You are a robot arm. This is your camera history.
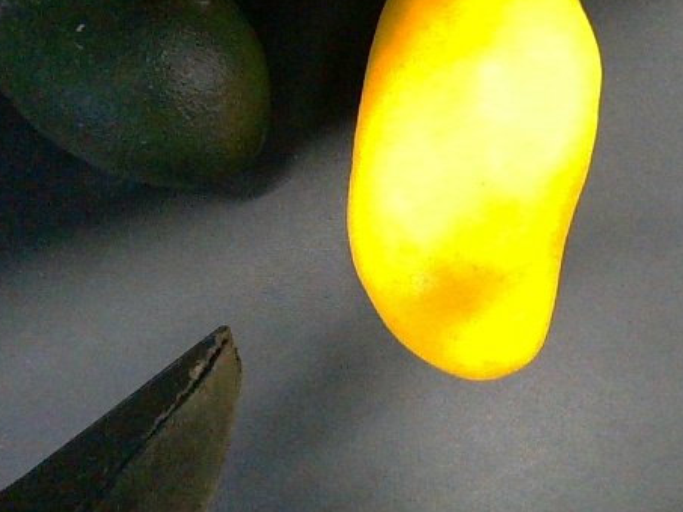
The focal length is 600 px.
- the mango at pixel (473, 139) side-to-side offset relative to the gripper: right by 3 millimetres
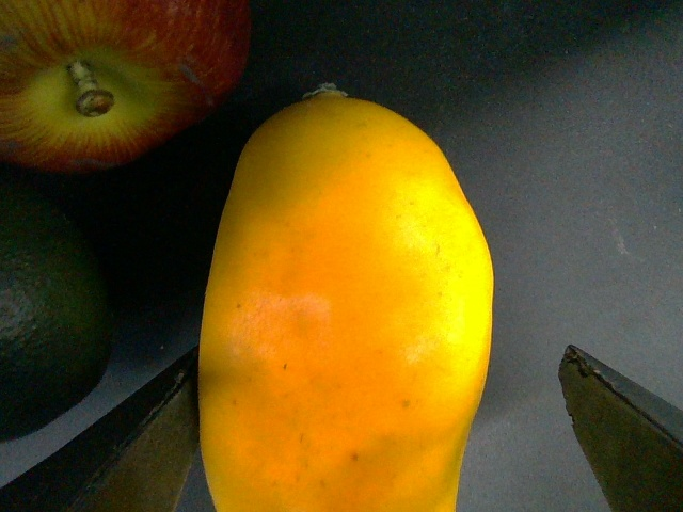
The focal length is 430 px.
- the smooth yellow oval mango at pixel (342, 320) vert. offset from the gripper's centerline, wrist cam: up by 24 millimetres
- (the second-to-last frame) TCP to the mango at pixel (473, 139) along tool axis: 49 millimetres
